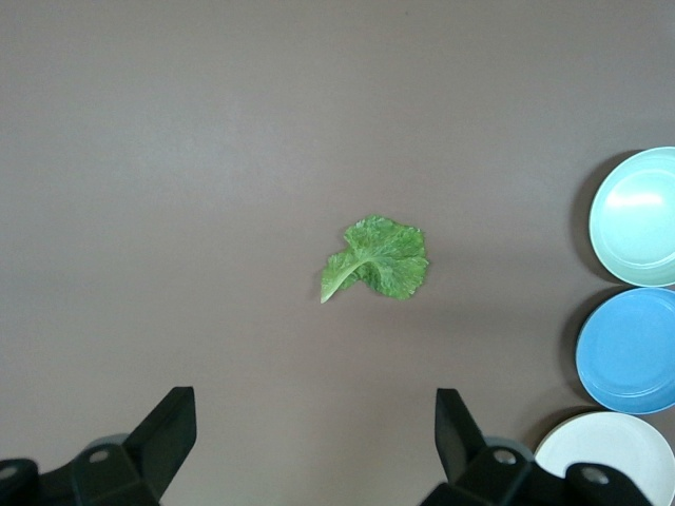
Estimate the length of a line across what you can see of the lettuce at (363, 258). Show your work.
Real size ≈ 14.2 cm
Opposite edges: (328, 260), (425, 255)
Size in the image = √((425 − 328)² + (260 − 255)²) = 97 px
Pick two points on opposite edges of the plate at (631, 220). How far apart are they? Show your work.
Real size ≈ 18.2 cm
Opposite edges: (632, 156), (632, 284)
Size in the image = 284 − 156 = 128 px
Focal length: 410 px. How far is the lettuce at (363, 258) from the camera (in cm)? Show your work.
Distance = focal length × real size / size in the image = 410 × 14.2 / 97 = 60.0 cm
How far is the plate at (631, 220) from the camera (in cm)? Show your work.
Distance = focal length × real size / size in the image = 410 × 18.2 / 128 = 58.3 cm
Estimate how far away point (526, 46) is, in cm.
56.7
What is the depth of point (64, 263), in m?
0.614
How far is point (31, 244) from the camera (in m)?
0.610
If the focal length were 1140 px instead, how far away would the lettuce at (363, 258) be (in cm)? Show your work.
Distance = focal length × real size / size in the image = 1140 × 14.2 / 97 = 166.9 cm
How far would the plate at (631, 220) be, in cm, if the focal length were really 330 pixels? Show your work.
Distance = focal length × real size / size in the image = 330 × 18.2 / 128 = 46.9 cm
